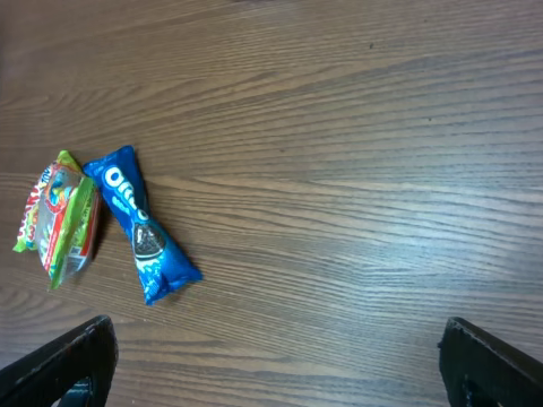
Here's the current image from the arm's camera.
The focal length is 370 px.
### Verify: the spot at pixel [290, 234] has smaller depth from the camera than the spot at pixel [200, 129]. (Y/N)
Y

### Checking: how far is the spot at pixel [111, 251] from my camera right now? No need to be exact. Spell it out.
Seventeen inches

### I'm checking: the spot at pixel [154, 126] further than 10 inches from the camera? (Y/N)
Y

### Tell me whether the spot at pixel [43, 254] is closer to the camera than the spot at pixel [27, 49]. (Y/N)
Y

### Using depth, how far is the spot at pixel [111, 251] from the spot at pixel [290, 234]? No need to be exact. Spell it out.
Nine inches

### How far from the camera would you say the spot at pixel [311, 287] is? No need to be exact. Spell it out.
Thirteen inches

